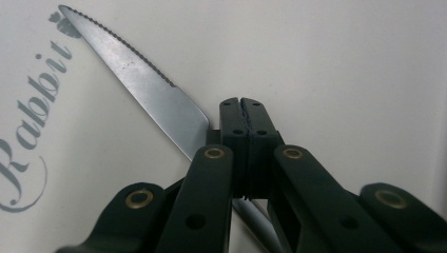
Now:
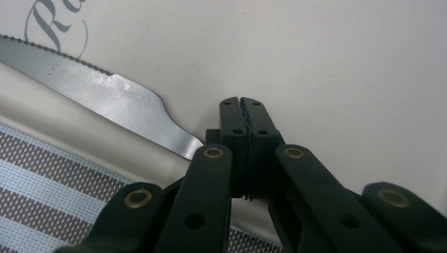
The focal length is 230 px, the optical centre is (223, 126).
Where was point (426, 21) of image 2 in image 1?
[381, 92]
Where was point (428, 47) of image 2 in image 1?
[387, 119]
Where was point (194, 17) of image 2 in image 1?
[150, 132]
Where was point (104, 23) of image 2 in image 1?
[62, 155]
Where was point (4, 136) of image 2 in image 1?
out of view
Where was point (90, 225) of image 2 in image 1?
out of view
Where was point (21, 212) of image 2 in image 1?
out of view
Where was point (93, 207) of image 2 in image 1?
out of view
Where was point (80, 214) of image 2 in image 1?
out of view
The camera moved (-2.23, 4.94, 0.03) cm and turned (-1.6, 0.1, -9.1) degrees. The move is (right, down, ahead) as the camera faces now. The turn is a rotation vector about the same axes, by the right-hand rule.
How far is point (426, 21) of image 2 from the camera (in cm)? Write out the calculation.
Match in image 1: (381, 92)
Lens distortion: small
Without the rotation = (381, 92) rotated by (1.6, -0.1, 9.1) degrees = (385, 111)
Disparity in y = 111 − 21 = 90 px
Pixels from centre = 111 − 126 = -15 px
Depth = (focal length × move down − pixels from centre × move ahead) / disparity = (230 × 4.94 − (-15) × 0.03) / 90 = (1136.2 − (-0.45)) / 90 = 1136.65 / 90 = 12.6 cm
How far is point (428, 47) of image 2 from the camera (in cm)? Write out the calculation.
Match in image 1: (387, 119)
Lens distortion: small
Without the rotation = (387, 119) rotated by (1.6, -0.1, 9.1) degrees = (386, 139)
Disparity in y = 139 − 47 = 92 px
Pixels from centre = 139 − 126 = 13 px
Depth = (focal length × move down − pixels from centre × move ahead) / disparity = (230 × 4.94 − 13 × 0.03) / 92 = (1136.2 − 0.39) / 92 = 1135.81 / 92 = 12.3 cm
